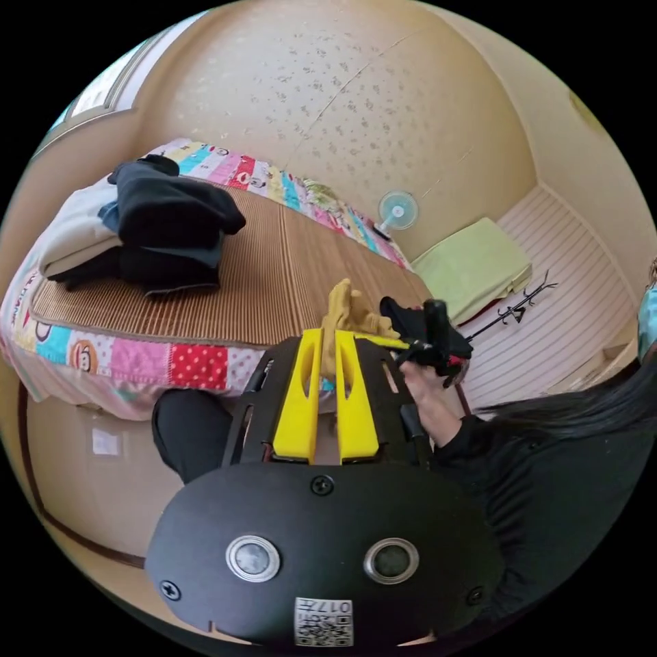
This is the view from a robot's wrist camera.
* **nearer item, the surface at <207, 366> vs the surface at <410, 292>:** The surface at <207, 366>.
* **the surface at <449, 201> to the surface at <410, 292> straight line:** 1468 millimetres.
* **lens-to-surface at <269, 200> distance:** 780 millimetres.
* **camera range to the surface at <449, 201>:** 1571 millimetres.
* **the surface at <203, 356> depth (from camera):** 309 millimetres.
